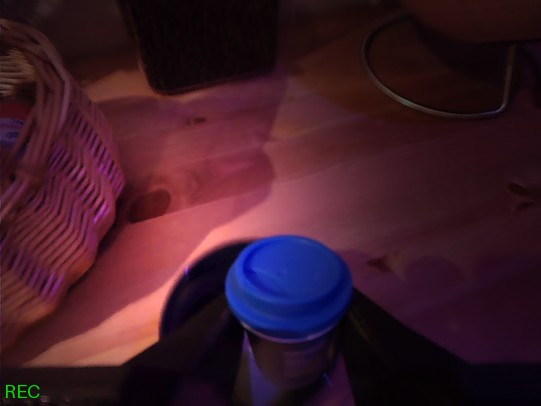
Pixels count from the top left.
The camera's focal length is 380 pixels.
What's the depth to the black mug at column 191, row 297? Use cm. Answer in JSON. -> {"estimate_cm": 19.3}
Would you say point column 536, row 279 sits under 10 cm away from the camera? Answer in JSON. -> {"estimate": false}
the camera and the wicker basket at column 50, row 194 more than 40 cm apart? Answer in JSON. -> {"estimate": false}
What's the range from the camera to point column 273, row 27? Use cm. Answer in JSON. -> {"estimate_cm": 37.1}
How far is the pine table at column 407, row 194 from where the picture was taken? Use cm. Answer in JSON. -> {"estimate_cm": 33.2}
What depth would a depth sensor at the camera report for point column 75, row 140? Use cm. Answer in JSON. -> {"estimate_cm": 22.3}
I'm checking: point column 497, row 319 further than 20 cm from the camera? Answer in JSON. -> {"estimate": true}
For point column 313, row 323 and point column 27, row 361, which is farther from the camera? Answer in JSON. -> {"estimate": "point column 27, row 361"}
